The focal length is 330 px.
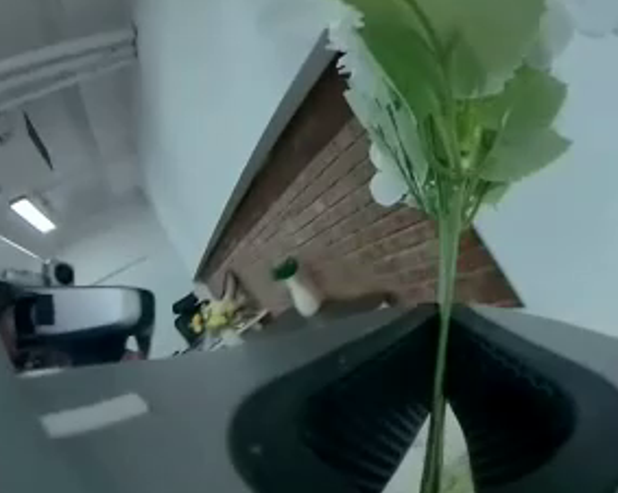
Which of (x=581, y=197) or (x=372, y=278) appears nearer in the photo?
(x=581, y=197)

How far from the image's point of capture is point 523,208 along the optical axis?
40.3 centimetres

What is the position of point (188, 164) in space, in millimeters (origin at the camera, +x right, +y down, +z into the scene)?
(-705, -434, 1974)

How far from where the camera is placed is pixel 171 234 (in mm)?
4268

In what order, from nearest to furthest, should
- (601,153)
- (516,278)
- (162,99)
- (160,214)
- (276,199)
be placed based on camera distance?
(601,153) < (516,278) < (276,199) < (162,99) < (160,214)

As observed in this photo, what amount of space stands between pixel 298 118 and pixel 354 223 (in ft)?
1.32

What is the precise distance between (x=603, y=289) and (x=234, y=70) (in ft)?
3.63

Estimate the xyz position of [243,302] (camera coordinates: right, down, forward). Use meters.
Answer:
(-0.593, 0.503, 3.273)

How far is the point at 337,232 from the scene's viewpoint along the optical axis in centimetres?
127.4

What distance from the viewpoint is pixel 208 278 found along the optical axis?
430.0 cm

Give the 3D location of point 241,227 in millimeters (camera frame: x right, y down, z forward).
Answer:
(-420, -108, 2210)

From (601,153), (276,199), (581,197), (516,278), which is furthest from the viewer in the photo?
(276,199)

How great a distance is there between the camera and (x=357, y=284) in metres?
1.38

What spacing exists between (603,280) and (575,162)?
0.20 metres

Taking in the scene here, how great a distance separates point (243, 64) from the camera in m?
0.93

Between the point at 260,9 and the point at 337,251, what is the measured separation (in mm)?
903

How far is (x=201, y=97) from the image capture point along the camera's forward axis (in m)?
1.34

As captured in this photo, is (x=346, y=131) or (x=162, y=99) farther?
(x=162, y=99)

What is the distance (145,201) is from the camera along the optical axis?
511.4cm

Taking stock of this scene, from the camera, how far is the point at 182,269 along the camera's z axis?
5.16 metres

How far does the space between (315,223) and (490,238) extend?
3.052ft

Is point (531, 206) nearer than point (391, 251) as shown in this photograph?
Yes

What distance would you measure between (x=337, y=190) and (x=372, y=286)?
40.5cm
